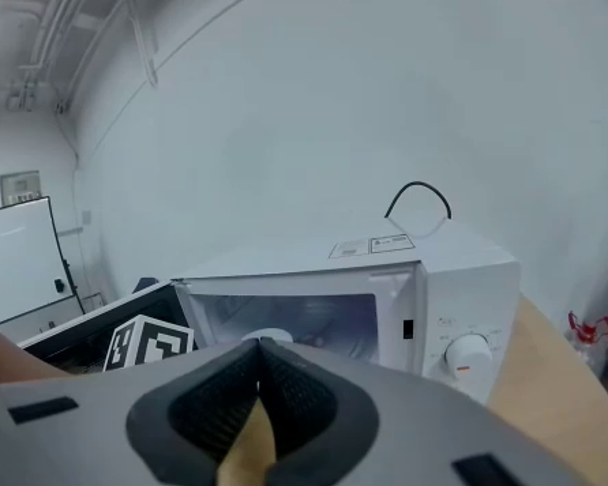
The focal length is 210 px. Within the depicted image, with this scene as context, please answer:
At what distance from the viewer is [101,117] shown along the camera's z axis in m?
1.011

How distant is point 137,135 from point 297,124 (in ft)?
3.527

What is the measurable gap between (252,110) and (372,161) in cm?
49.8

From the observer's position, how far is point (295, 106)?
0.666 meters

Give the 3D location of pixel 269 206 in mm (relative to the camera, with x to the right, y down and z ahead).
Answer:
(-136, -147, 801)

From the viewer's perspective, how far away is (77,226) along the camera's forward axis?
4.385 ft

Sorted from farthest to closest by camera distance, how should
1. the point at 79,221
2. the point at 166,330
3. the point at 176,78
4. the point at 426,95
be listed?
the point at 79,221 > the point at 176,78 > the point at 426,95 > the point at 166,330

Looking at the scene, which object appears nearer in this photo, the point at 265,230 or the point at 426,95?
the point at 426,95

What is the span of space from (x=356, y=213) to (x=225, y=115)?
0.675 metres

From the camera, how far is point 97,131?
1.067m

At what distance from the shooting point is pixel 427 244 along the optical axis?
0.655 feet

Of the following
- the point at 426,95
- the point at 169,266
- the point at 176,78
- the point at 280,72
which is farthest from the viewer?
the point at 169,266

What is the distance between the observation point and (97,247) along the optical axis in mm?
1485

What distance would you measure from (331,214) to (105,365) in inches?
28.11

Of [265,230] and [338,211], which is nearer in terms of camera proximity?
[338,211]

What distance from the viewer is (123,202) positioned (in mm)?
1126

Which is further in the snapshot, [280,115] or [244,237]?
[244,237]

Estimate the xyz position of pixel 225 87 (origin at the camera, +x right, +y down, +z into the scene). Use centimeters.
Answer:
(-31.3, -67.6, 71.0)

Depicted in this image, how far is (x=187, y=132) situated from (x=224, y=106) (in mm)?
249

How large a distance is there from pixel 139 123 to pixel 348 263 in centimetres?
146.6

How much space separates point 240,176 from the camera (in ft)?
2.634

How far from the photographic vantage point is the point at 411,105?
566mm

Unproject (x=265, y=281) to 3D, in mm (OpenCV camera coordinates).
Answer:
(-43, 43, 225)
